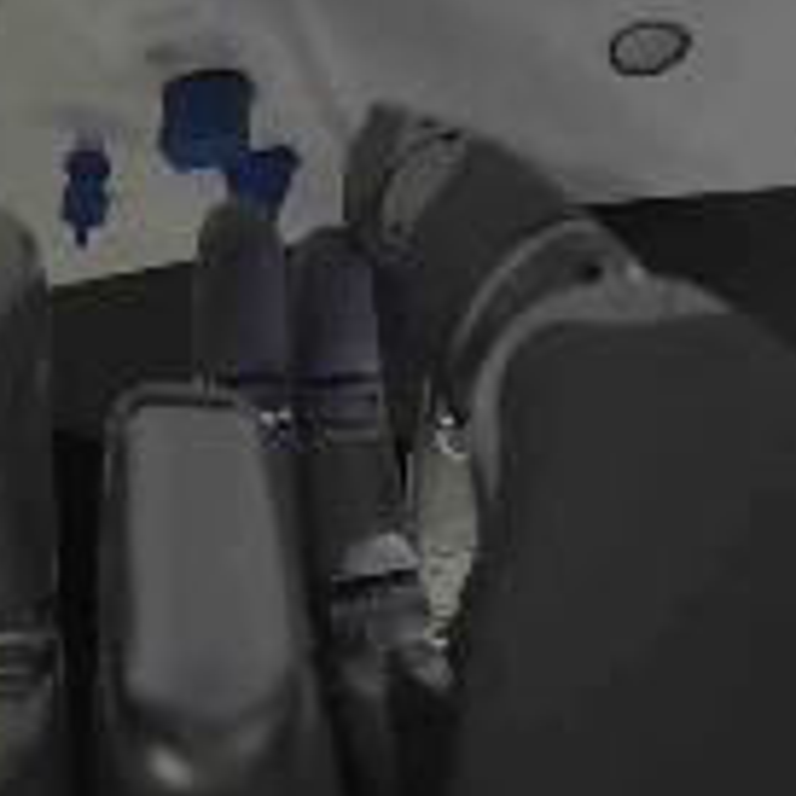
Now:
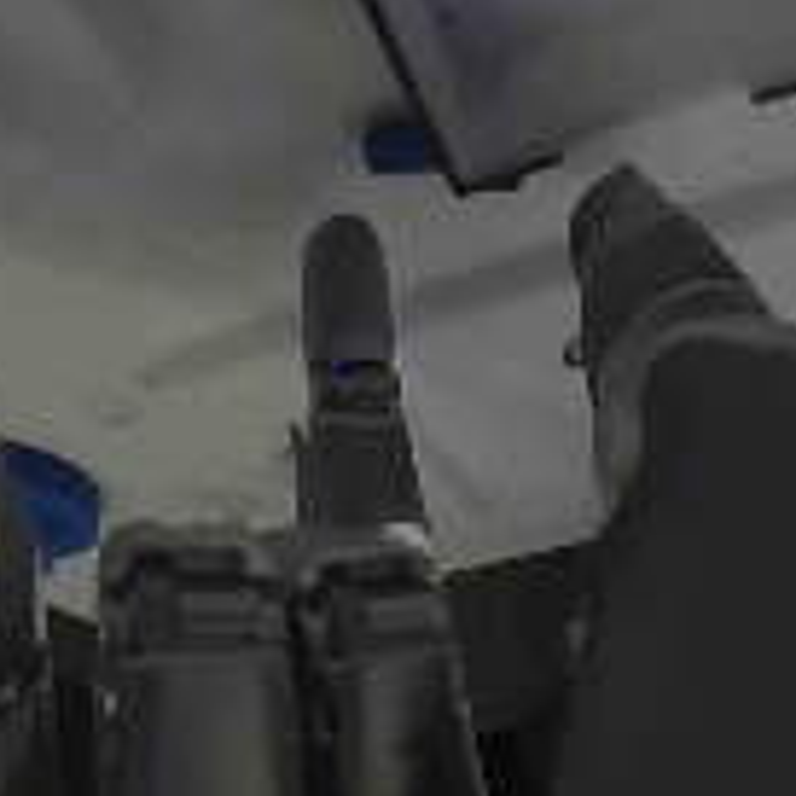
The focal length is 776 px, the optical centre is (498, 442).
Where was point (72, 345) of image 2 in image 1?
out of view
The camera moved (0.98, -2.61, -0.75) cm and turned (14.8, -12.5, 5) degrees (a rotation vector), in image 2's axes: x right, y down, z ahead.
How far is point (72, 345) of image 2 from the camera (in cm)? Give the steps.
In image 1: out of view, so can't triangulate
Depth ≈ 17.4 cm
